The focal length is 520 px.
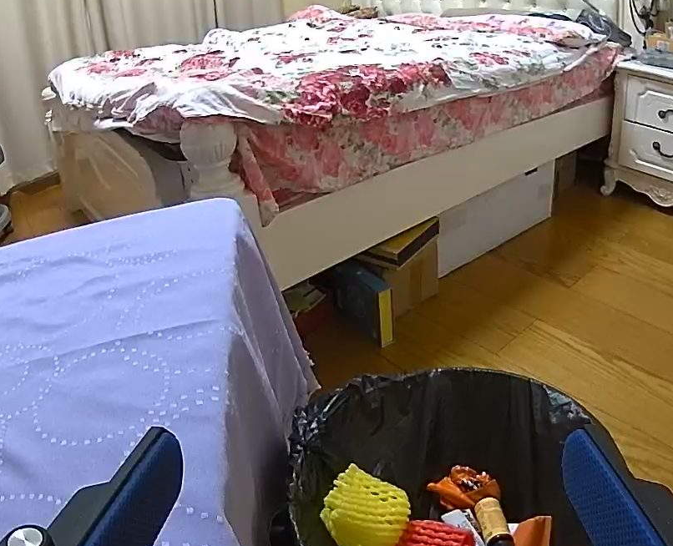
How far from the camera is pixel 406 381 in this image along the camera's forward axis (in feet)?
1.57

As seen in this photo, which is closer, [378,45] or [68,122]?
[378,45]

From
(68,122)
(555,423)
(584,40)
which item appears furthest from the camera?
(68,122)

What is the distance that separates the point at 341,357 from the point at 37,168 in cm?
246.5

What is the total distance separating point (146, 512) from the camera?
3.56 inches

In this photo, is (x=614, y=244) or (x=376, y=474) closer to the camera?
(x=376, y=474)

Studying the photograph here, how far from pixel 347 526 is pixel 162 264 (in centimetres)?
27.1

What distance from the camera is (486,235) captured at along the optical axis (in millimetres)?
1515

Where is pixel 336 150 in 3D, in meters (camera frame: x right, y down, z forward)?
(-0.001, -0.240, 0.993)

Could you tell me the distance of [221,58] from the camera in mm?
1208

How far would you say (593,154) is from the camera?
194.0 cm

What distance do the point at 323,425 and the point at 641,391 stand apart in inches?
35.87

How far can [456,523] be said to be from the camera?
38.7cm

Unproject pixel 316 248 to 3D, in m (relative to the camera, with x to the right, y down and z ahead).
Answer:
(-0.042, -0.051, 1.066)

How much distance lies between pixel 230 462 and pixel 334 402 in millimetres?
192

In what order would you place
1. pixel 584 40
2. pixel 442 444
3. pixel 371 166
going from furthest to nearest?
1. pixel 584 40
2. pixel 371 166
3. pixel 442 444

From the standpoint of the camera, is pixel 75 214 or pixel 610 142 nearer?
pixel 610 142

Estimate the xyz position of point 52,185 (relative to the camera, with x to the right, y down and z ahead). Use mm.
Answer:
(-1700, -531, 2713)

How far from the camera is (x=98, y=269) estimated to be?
456 mm

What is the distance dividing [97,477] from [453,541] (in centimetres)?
26.0

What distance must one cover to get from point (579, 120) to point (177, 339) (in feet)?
5.56

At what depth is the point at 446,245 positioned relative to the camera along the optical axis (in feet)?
4.59

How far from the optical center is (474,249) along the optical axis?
151.1 cm
